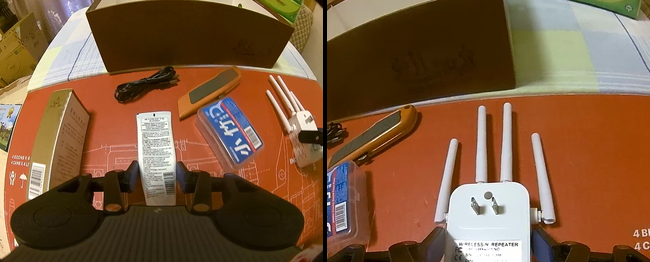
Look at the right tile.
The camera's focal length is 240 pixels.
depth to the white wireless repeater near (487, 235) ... 4.8 in
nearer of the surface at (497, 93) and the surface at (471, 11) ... the surface at (471, 11)
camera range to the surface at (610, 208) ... 6.6 in
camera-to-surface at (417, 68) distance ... 9.4 in
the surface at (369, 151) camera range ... 9.5 in
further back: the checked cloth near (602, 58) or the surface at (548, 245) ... the checked cloth near (602, 58)
